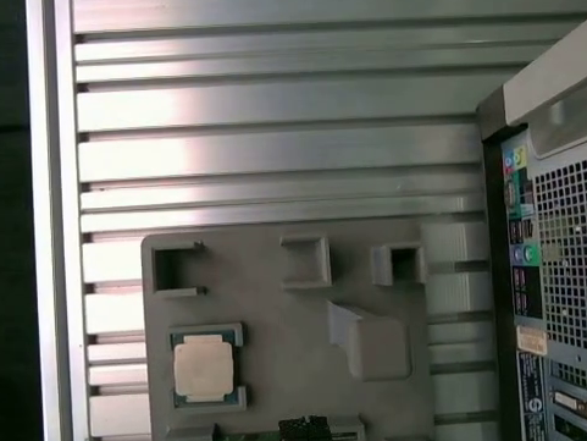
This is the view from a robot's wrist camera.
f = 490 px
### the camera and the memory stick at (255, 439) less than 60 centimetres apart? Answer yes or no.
Yes.

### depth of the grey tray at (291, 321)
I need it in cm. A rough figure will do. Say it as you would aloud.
Thirty-seven centimetres.

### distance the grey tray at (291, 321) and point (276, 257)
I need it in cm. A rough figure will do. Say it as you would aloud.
Five centimetres.

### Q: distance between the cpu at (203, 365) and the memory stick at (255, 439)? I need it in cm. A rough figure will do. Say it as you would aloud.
Seven centimetres.

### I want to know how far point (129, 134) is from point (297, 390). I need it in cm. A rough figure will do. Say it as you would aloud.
Twenty-four centimetres.

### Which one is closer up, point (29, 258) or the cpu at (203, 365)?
The cpu at (203, 365).

